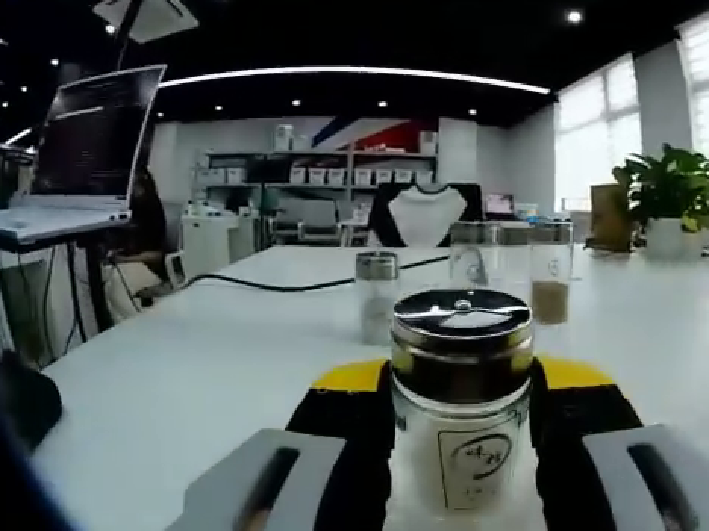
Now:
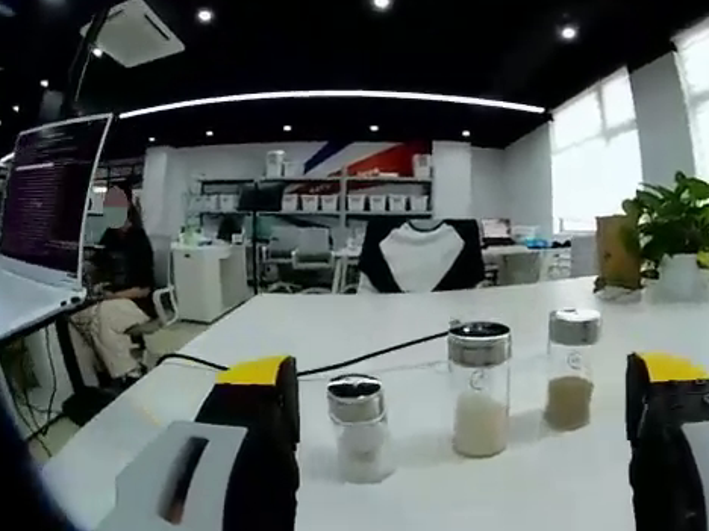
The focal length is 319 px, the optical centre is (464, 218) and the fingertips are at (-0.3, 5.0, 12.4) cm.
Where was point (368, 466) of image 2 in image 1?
[382, 327]
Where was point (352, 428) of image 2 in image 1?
[373, 286]
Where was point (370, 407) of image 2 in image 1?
[388, 268]
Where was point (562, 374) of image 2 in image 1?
[544, 279]
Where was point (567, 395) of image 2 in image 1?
[548, 295]
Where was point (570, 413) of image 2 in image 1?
[549, 310]
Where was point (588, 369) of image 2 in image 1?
[563, 275]
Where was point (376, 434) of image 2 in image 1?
[391, 295]
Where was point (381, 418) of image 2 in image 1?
[396, 280]
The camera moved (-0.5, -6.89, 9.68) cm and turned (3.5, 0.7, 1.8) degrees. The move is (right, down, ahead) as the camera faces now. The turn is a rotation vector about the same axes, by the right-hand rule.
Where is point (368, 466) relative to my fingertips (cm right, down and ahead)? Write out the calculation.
Same point in image 1: (382, 327)
Lens distortion: too large to triangulate
Estimated depth ≈ 18.7 cm
Right of the camera ≈ -7.6 cm
Down from the camera ≈ 19.7 cm
Offset = (right, down, depth) - fingertips = (-7.6, 19.7, 18.7) - (-0.3, 5.0, 12.4) = (-7.3, 14.7, 6.3) cm
Would closing now pinch that exact spot? no
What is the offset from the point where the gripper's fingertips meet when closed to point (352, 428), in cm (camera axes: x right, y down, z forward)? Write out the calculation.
Same point in image 1: (373, 286)
Lens distortion: too large to triangulate
Estimated depth ≈ 18.5 cm
Right of the camera ≈ -8.2 cm
Down from the camera ≈ 15.4 cm
Offset = (right, down, depth) - fingertips = (-8.2, 15.4, 18.5) - (-0.3, 5.0, 12.4) = (-7.9, 10.4, 6.1) cm
Would closing now pinch that exact spot? no
